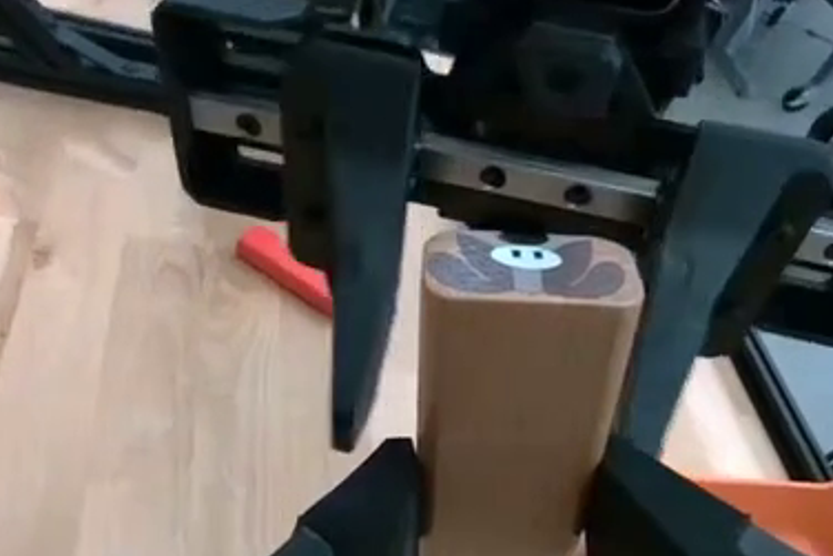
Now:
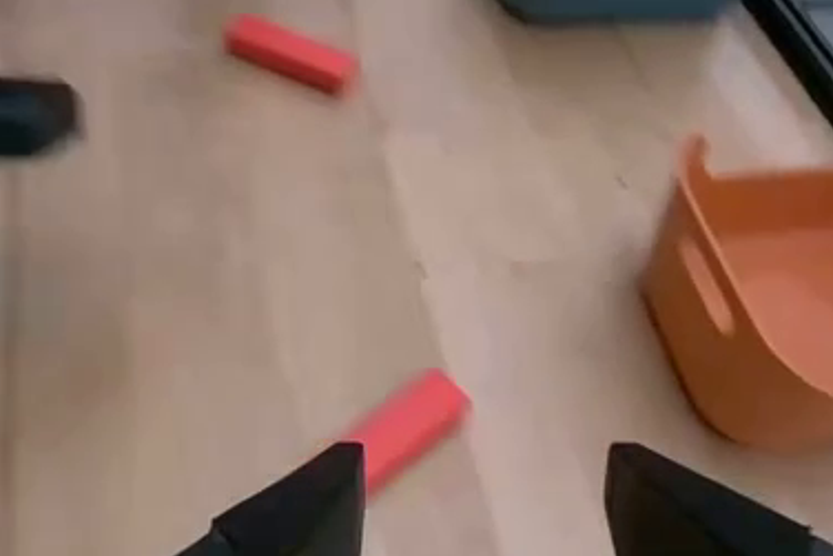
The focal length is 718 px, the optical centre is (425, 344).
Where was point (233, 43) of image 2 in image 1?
[244, 250]
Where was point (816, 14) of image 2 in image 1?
hidden
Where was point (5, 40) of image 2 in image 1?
[25, 203]
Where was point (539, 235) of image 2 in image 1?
hidden
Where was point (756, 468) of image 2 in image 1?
out of view
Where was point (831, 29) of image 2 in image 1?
hidden
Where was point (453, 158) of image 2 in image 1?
hidden
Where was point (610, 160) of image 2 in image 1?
hidden
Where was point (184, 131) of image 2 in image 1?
[181, 328]
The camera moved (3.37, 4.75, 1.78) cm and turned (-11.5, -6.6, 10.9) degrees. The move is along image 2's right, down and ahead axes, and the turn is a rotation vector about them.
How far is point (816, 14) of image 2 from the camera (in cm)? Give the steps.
Same point in image 1: hidden, so can't triangulate
Depth ≈ 206.1 cm
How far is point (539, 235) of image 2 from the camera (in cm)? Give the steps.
Same point in image 1: hidden, so can't triangulate
Depth ≈ 38.5 cm
